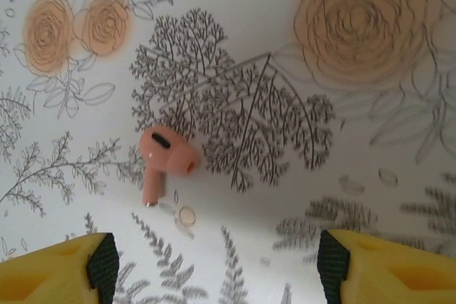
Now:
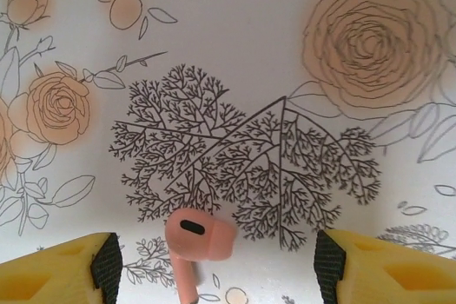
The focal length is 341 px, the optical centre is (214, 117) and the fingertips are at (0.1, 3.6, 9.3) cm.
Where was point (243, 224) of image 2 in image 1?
[208, 155]
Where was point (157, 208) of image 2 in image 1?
[150, 123]
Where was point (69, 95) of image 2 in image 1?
[114, 17]
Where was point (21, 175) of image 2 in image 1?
[69, 72]
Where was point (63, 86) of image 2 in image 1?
[112, 9]
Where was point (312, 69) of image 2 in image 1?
[299, 34]
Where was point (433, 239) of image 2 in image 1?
[363, 218]
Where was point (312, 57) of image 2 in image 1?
[302, 23]
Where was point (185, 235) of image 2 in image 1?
[154, 145]
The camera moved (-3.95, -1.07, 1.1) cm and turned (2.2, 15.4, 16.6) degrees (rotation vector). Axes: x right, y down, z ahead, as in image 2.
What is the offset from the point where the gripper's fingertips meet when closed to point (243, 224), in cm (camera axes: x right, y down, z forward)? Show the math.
In image 1: (208, 155)
Lens distortion: small
With the camera's turn undone = (208, 155) rotated by (-2.2, -15.4, -16.6) degrees = (128, 184)
Parallax in x = 128 − 243 = -115 px
Pixels from centre = 128 − 214 = -86 px
Depth = (focal length × move right − pixels from centre × move ahead) ÷ parallax = (341 × (-3.95) − (-86) × 1.1) ÷ (-115) = (-1346.95 − (-94.6)) ÷ (-115) = -1252.35 ÷ (-115) = 10.9 cm
Right of the camera = (x − centre x) × depth ÷ focal length = (243 − 214) × 10.9 ÷ 341 = 0.9 cm
Down from the camera = (y − centre y) × depth ÷ focal length = (224 − 117) × 10.9 ÷ 341 = 3.4 cm
Offset = (right, down, depth) − fingertips = (0.9, 3.4, 10.9) − (0.1, 3.6, 9.3) = (0.8, -0.2, 1.6) cm
Would the fingertips close on that exact spot? no
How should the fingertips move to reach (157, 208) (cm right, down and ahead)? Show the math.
In image 1: (150, 123)
Lens distortion: small
With the camera's turn undone = (150, 123) rotated by (-2.2, -15.4, -16.6) degrees = (56, 171)
Parallax in x = 56 − 157 = -101 px
Pixels from centre = 56 − 214 = -158 px
Depth = (focal length × move right − pixels from centre × move ahead) ÷ parallax = (341 × (-3.95) − (-158) × 1.1) ÷ (-101) = (-1346.95 − (-173.8)) ÷ (-101) = -1173.15 ÷ (-101) = 11.6 cm
Right of the camera = (x − centre x) × depth ÷ focal length = (157 − 214) × 11.6 ÷ 341 = -1.9 cm
Down from the camera = (y − centre y) × depth ÷ focal length = (208 − 117) × 11.6 ÷ 341 = 3.1 cm
Offset = (right, down, depth) − fingertips = (-1.9, 3.1, 11.6) − (0.1, 3.6, 9.3) = (-2.0, -0.5, 2.3) cm
Would the fingertips close on that exact spot? no
